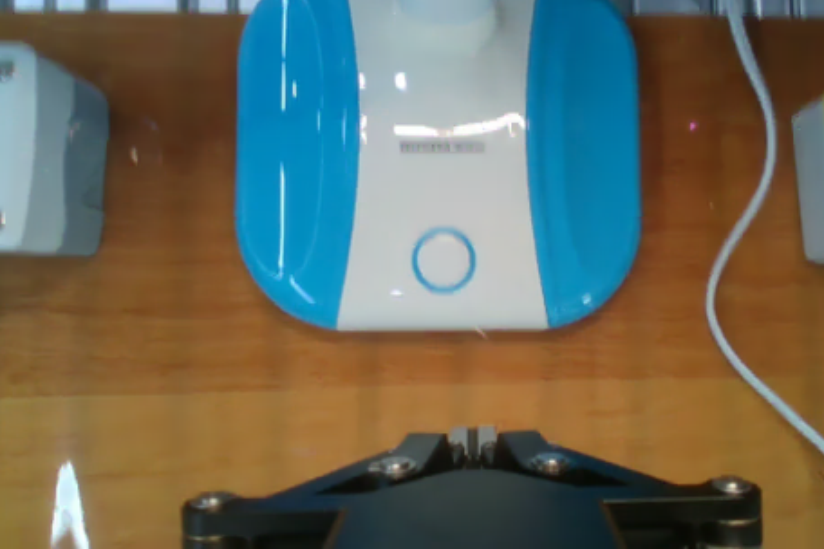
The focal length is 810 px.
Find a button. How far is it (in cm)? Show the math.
Location: (443, 251)
Endpoints: (443, 228), (443, 293)
Size in the image = 293 - 228 = 65 px
Actual size: about 2.7 cm
Distance = focal length * actual size / size in the image = 810 * 2.7 / 65 = 33.6 cm
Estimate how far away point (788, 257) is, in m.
0.373
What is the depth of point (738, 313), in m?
0.369
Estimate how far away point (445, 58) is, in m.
0.334
